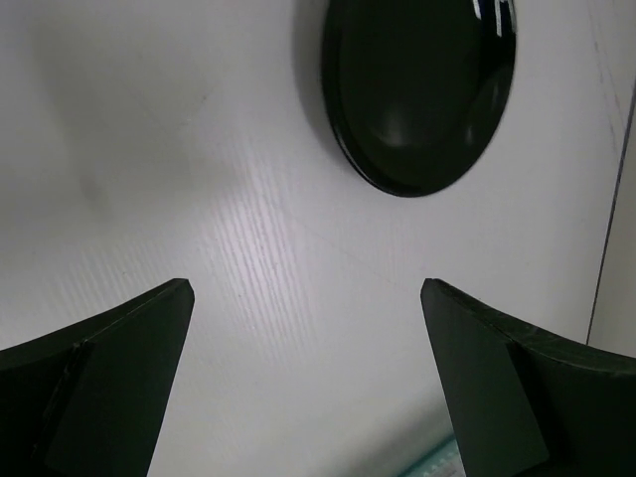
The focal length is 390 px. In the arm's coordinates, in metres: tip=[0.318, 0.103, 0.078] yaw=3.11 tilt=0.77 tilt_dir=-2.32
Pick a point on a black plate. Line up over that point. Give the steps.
Black plate: pixel (418, 70)
Where the gripper would land: (235, 236)
Gap right in the image ≈ 0.116 m
Gap up in the image ≈ 0.085 m
Image right, in the arm's axes = (cos(yaw), sin(yaw)) = (cos(3.11), sin(3.11)) = (-1.000, 0.032)
Image up, in the arm's axes = (-sin(yaw), cos(yaw)) = (-0.032, -1.000)
Move = gap right × image right + gap up × image up = 0.116 × (-1.000, 0.032) + 0.085 × (-0.032, -1.000) = (-0.119, -0.081) m
Goal = tip + move = (0.318, 0.103) + (-0.119, -0.081) = (0.199, 0.022) m
Length of the move = √((-0.119)² + (-0.081)²) = 0.144 m
Lined up before the move (within 0.02 m)? 0.144 ≥ 0.02, so no
